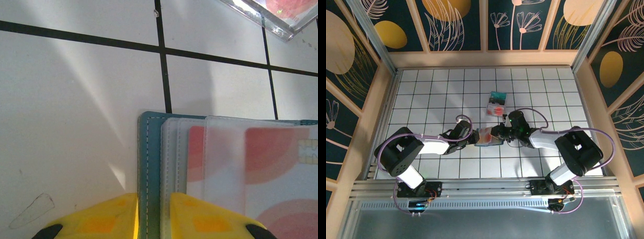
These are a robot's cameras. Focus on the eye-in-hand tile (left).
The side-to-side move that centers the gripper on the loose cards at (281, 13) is 0.10 m right.
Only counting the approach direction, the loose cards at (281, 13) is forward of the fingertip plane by 0.11 m.
